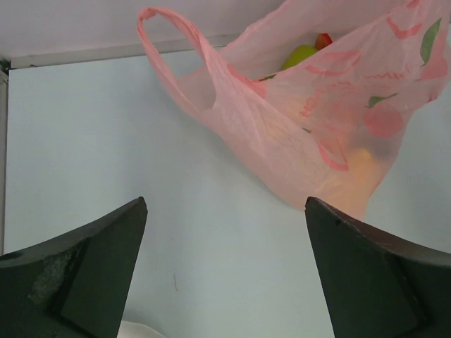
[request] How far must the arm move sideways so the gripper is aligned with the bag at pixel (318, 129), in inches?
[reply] 5.1 inches right
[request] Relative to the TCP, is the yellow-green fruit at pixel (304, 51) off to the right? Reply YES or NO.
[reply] YES
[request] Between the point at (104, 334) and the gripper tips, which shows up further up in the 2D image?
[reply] the gripper tips
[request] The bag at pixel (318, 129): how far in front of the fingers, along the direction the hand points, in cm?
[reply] 20.8 centimetres
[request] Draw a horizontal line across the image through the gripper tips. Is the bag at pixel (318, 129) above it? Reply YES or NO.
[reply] YES
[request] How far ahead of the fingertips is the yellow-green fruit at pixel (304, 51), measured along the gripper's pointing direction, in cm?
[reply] 34.5 centimetres
